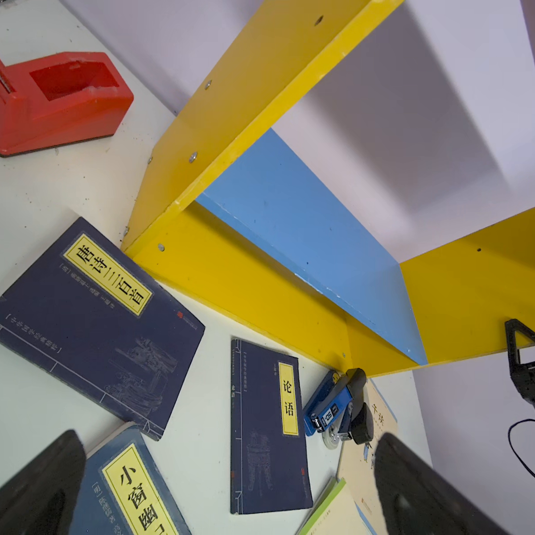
> If the dark navy book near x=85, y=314 were pushed to the right in the image, would it end up nearer the photo's centre? Answer in JSON.
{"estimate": "yes"}
> With the camera held level facing south, which way from centre lies the dark navy book, east or west? Answer in JSON.
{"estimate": "east"}
> From the camera's view, is it false that the red tape dispenser is to the left of the gripper? Answer in JSON.
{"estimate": "no"}
